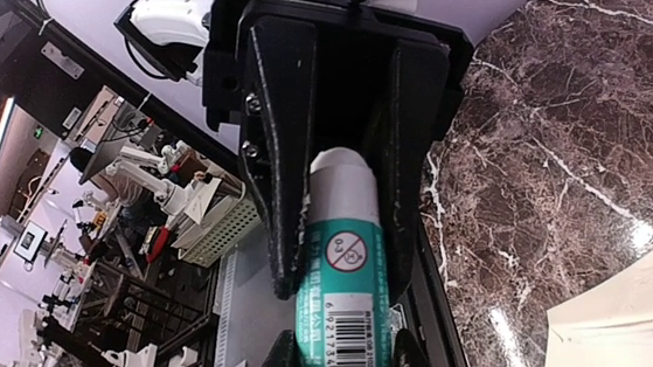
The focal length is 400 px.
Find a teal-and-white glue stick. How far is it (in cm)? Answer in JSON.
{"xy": [344, 334], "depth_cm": 8.0}
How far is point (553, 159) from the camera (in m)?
0.414
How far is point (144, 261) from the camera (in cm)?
301.9
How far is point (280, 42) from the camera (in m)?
0.117
